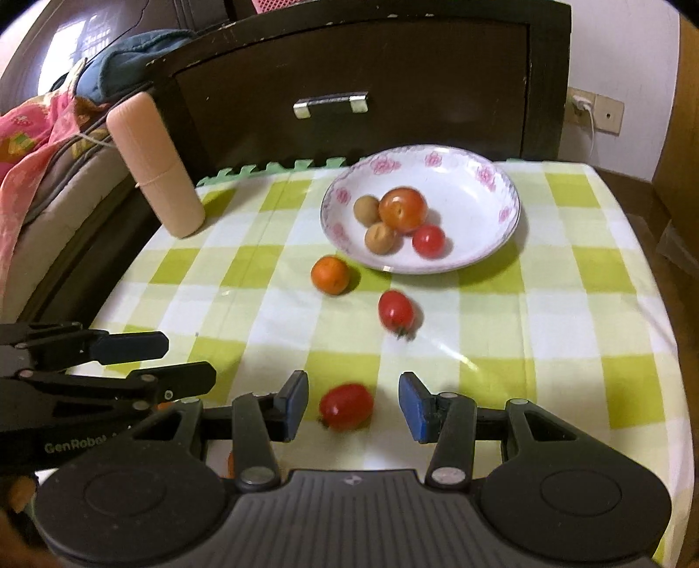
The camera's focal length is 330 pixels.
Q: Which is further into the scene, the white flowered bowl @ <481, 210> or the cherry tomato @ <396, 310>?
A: white flowered bowl
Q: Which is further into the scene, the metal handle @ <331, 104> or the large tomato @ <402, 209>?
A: metal handle
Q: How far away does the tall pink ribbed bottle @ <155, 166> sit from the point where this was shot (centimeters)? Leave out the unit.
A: 28.4
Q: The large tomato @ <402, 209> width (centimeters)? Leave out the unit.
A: 4.0
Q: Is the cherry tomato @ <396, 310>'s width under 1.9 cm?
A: nope
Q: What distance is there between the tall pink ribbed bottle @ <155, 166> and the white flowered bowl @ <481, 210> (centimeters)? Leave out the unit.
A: 34.1
